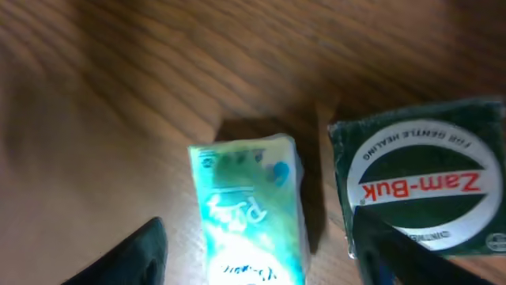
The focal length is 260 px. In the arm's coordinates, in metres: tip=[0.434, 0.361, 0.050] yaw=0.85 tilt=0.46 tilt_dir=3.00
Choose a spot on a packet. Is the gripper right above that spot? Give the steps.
Packet: at (247, 171)
Where the gripper would land: (264, 214)
Offset right in the picture ~ -0.009 m
Offset up in the picture ~ 0.020 m
Picture right, in the arm's axes = (cos(yaw), sin(yaw)) = (cos(0.85), sin(0.85)) = (0.660, 0.751)
Picture up, in the arm's axes = (-sin(yaw), cos(yaw)) = (-0.751, 0.660)
Move = offset right * picture right + offset up * picture up = -0.009 * (0.660, 0.751) + 0.020 * (-0.751, 0.660) = (-0.021, 0.006) m
New position = tip + move = (0.434, 0.361) + (-0.021, 0.006) = (0.413, 0.367) m
Distance to move = sqrt((-0.021)**2 + 0.006**2) = 0.022 m
Lined up (within 0.02 m)? 0.022 >= 0.02, so no
